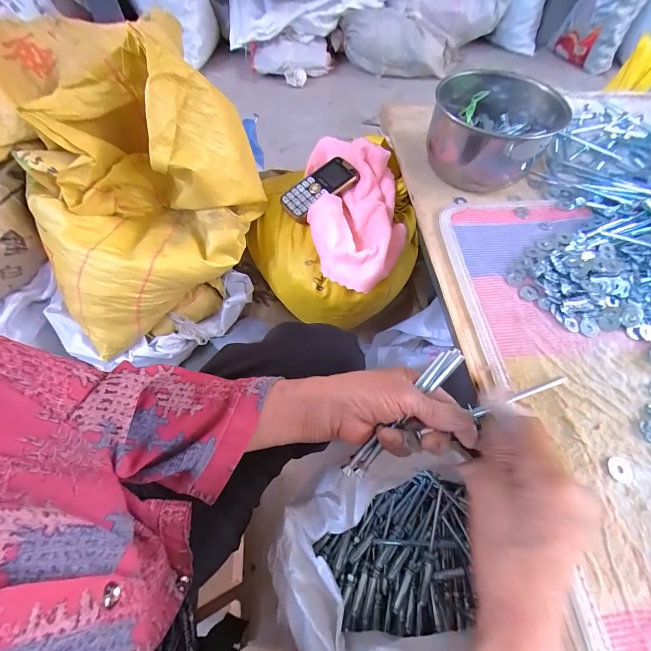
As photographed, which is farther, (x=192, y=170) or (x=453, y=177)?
(x=453, y=177)

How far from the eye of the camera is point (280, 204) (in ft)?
1.62

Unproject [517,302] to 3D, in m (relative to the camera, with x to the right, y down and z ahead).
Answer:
(0.219, -0.027, 0.353)

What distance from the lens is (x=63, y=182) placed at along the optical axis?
0.40 m

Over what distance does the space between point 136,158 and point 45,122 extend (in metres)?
0.10

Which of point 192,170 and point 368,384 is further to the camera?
point 192,170

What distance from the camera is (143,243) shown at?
44.0 centimetres

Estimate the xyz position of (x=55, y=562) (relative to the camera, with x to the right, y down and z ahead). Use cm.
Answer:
(-16.8, 14.7, 19.3)

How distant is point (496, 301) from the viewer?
35.0cm

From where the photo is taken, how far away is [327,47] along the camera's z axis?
1291mm

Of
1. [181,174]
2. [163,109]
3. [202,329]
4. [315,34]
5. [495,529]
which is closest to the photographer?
[495,529]

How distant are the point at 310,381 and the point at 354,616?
33.4 cm

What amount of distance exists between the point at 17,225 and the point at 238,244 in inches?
11.91

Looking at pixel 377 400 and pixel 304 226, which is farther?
pixel 304 226

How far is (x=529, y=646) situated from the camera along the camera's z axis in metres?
0.16

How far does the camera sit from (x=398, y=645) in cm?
31.0

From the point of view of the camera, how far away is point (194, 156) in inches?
15.26

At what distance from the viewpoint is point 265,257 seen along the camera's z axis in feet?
1.74

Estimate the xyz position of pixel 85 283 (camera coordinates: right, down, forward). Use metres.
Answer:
(-0.335, -0.058, 0.431)

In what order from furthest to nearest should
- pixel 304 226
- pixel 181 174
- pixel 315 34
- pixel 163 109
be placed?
pixel 315 34, pixel 304 226, pixel 181 174, pixel 163 109

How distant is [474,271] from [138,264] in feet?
1.42

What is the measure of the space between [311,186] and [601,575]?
0.53m

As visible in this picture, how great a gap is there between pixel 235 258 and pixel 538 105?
494 mm
